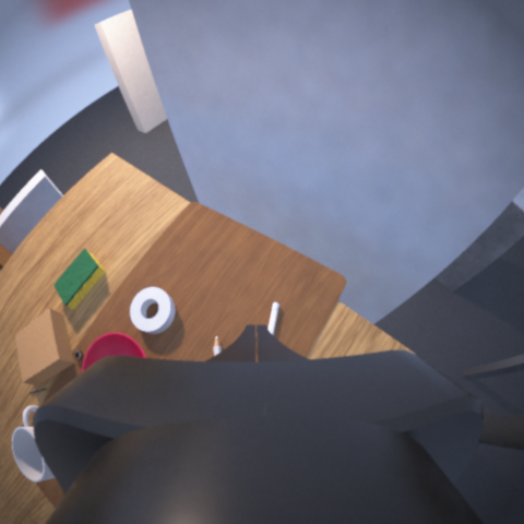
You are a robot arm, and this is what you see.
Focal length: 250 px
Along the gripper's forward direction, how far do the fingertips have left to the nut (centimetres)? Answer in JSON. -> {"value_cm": 18.2}
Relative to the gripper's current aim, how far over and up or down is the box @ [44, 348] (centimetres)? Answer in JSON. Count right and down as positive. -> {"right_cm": -35.8, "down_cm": 11.6}
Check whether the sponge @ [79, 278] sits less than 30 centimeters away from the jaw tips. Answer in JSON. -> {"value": false}
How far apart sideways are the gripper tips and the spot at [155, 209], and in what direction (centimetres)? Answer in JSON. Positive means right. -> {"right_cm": -19.8}
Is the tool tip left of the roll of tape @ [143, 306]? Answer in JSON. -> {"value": false}
